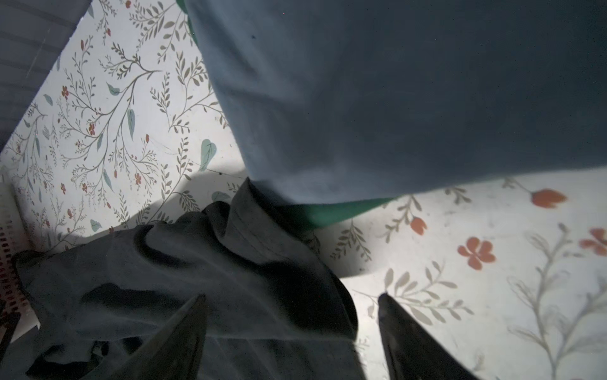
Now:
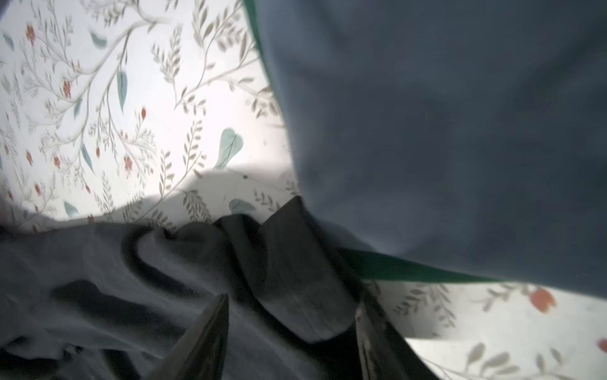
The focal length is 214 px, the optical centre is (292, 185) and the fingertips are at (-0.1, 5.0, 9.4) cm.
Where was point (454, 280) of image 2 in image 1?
[359, 212]
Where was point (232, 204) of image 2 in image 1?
[213, 196]
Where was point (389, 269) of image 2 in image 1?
[313, 218]
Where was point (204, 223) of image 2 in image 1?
[193, 212]
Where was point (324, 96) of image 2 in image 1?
[247, 104]
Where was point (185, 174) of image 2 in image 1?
[179, 179]
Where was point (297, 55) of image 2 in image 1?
[228, 82]
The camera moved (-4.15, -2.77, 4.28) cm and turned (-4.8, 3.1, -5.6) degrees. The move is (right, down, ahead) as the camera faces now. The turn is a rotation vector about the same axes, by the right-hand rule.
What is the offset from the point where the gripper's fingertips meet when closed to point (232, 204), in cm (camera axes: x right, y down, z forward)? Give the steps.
Match in image 1: (213, 196)
Lens distortion: small
With the camera's turn undone = (213, 196) rotated by (4.8, -3.1, 5.6) degrees = (200, 170)
Parallax in y = 170 - 204 = -34 px
Pixels from centre = 170 - 185 = -15 px
Depth = (focal length * move down - pixels from centre * move ahead) / parallax = (214 * (-2.77) - (-15) * 4.28) / (-34) = (-592.78 - (-64.2)) / (-34) = -528.58 / (-34) = 15.5 cm
Right of the camera = (x - centre x) * depth / focal length = (232 - 292) * 15.5 / 214 = -4.3 cm
Down from the camera = (y - centre y) * depth / focal length = (204 - 185) * 15.5 / 214 = 1.4 cm
Offset = (right, down, depth) - fingertips = (-4.3, 1.4, 15.5) - (-0.1, 5.0, 9.4) = (-4.2, -3.6, 6.1) cm
Between the fingers? no
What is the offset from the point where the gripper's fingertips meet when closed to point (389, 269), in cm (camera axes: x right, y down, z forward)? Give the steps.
Match in image 1: (313, 218)
Lens distortion: small
With the camera's turn undone = (313, 218) rotated by (4.8, -3.1, 5.6) degrees = (299, 201)
Parallax in x = 299 - 389 = -90 px
Pixels from centre = 299 - 292 = 7 px
Depth = (focal length * move right - pixels from centre * move ahead) / parallax = (214 * (-4.15) - 7 * 4.28) / (-90) = (-888.1 - 29.96) / (-90) = -918.06 / (-90) = 10.2 cm
Right of the camera ~ 4.7 cm
Down from the camera ~ 3.8 cm
Offset = (right, down, depth) - fingertips = (4.7, 3.8, 10.2) - (-0.1, 5.0, 9.4) = (4.8, -1.2, 0.8) cm
Between the fingers? maybe
